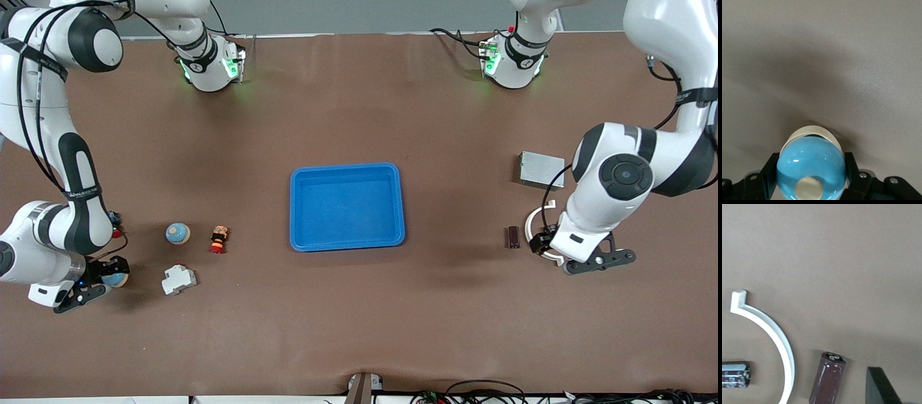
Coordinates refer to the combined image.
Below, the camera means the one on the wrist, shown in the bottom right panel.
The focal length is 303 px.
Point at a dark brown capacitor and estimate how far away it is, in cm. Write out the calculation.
Location: (825, 381)
Edges: (814, 379), (839, 385)
Size in the image = √((839 - 814)² + (385 - 379)²) = 26 px
Actual size ≈ 2.9 cm
Distance from the camera = focal length × actual size / size in the image = 303 × 2.9 / 26 = 33.8 cm
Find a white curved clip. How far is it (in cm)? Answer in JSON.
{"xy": [778, 347], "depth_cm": 35.0}
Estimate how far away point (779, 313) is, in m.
0.374
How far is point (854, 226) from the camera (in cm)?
35.4
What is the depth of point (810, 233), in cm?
36.4
